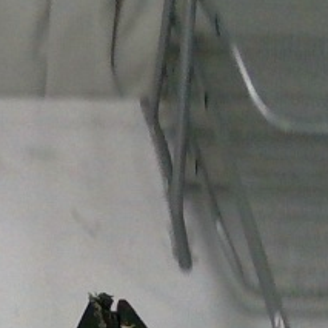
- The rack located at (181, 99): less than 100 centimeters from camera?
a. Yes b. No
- a
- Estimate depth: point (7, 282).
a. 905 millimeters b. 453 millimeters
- b
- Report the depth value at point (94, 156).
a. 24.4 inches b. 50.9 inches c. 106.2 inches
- a
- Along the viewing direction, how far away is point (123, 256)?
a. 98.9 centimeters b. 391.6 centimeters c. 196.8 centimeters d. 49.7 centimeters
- d
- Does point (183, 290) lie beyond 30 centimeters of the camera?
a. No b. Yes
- b
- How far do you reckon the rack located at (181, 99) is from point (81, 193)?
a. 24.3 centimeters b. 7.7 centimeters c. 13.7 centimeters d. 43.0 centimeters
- c
